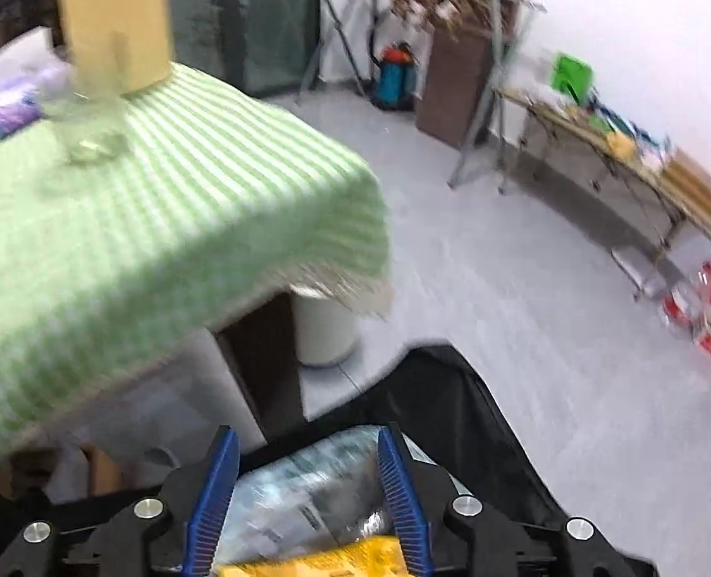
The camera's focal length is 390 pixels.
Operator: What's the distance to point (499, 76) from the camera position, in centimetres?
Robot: 154.7 centimetres or so.
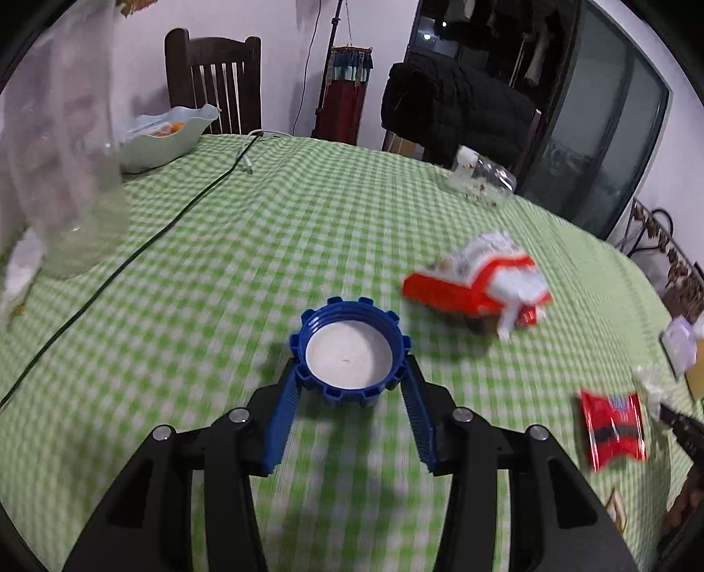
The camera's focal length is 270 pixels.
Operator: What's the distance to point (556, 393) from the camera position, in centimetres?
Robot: 14.9 centimetres or so.
